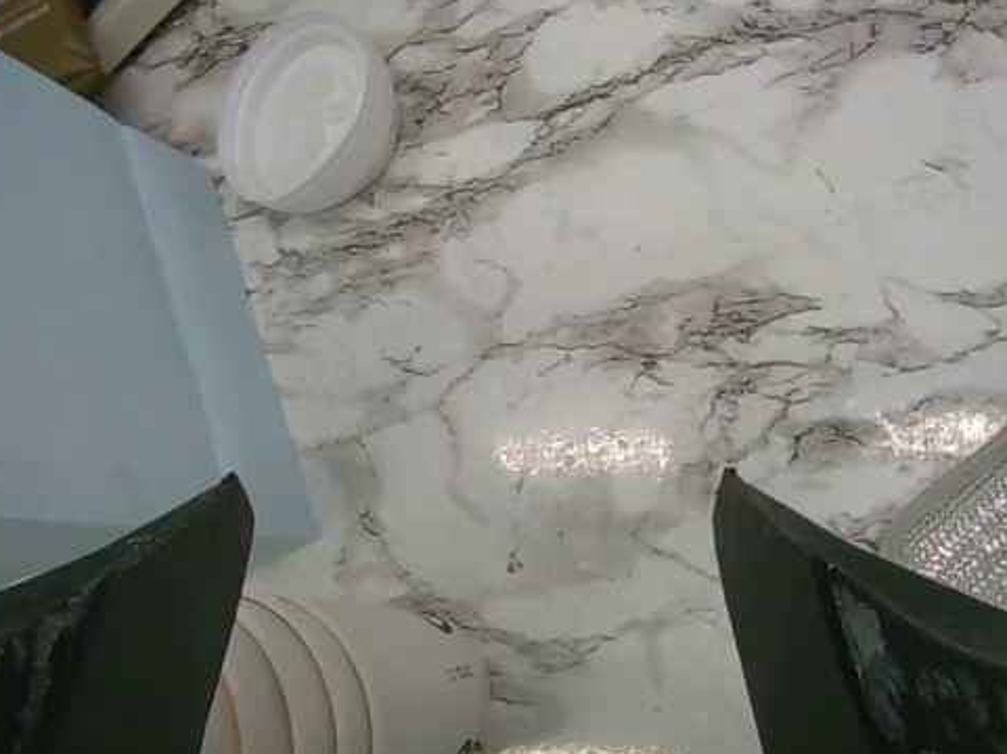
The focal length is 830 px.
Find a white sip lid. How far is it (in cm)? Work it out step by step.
Position in the image: (308, 126)
Opposite edges: (288, 210), (335, 19)
Span in pixels = √((335 − 288)² + (210 − 19)²) = 197 px
Physical span ≈ 9.1 cm
Depth = focal length × physical span / span in pixels = 830 × 9.1 / 197 = 38.3 cm
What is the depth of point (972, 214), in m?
0.292
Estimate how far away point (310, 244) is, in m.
0.398
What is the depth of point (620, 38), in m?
0.357
